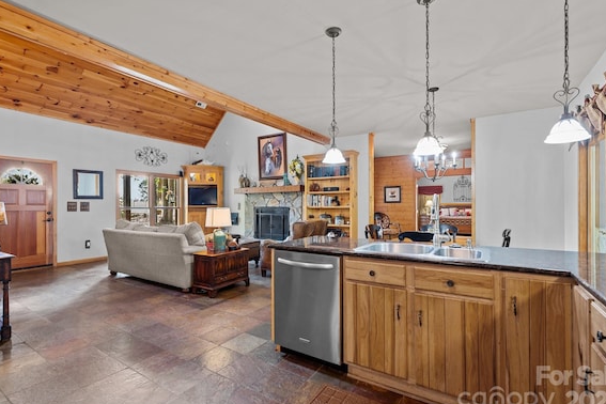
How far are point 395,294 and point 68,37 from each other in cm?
321

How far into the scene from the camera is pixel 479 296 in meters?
1.72

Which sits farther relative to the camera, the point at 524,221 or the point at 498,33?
the point at 524,221

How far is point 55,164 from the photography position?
5.98 metres

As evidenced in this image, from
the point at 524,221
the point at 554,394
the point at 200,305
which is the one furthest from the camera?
the point at 524,221

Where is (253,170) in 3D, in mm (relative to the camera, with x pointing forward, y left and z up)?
(8167, 1281, 828)

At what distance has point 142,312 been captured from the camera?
3.45 m

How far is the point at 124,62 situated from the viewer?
116 inches

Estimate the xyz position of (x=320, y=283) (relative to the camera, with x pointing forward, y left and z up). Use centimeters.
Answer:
(227, -12, -59)

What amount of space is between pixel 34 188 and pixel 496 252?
7234mm

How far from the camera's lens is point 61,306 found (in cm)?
365

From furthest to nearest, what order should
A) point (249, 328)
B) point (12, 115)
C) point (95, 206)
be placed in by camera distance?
point (95, 206) → point (12, 115) → point (249, 328)

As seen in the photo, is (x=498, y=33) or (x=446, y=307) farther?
(x=498, y=33)

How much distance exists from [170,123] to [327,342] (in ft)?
22.4

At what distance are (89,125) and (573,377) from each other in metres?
7.97

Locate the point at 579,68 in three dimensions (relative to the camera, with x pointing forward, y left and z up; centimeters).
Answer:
(316, -282, 136)

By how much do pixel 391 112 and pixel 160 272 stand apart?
13.6ft

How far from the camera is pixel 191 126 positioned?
26.3 ft

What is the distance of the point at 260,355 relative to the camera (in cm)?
249

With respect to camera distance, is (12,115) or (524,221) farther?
(12,115)

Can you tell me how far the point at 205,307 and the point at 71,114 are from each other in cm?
512

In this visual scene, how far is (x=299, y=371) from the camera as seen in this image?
7.42 ft

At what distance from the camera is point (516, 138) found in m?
4.66
